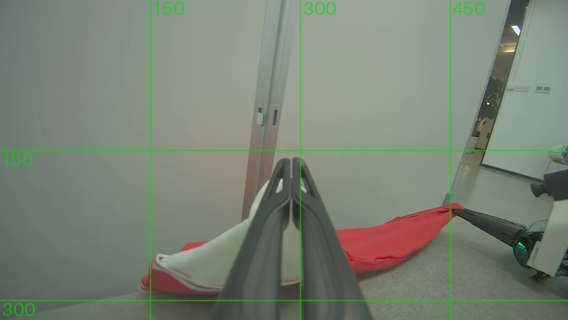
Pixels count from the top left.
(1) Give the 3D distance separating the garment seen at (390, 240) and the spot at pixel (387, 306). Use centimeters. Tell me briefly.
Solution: ~11.6 cm
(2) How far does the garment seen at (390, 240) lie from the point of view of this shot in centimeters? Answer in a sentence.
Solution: I'd say 29.4 cm.
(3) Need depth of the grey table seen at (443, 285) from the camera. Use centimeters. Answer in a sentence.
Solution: It's about 22.6 cm away.
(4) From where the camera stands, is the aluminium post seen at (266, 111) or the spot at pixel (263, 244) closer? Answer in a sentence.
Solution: The spot at pixel (263, 244) is closer.
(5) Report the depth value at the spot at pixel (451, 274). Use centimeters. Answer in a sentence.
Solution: It's 24.6 cm away.
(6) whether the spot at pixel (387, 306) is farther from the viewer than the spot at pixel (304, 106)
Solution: No.
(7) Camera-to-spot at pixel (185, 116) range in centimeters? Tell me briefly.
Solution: Somewhere near 39.7 cm.
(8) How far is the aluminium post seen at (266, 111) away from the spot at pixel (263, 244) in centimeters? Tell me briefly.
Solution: 43.3 cm or so.
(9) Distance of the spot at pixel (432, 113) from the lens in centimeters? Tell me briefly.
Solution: Depth: 77.7 cm.
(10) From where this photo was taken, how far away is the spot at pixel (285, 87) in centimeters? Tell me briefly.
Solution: Looks like 48.9 cm.
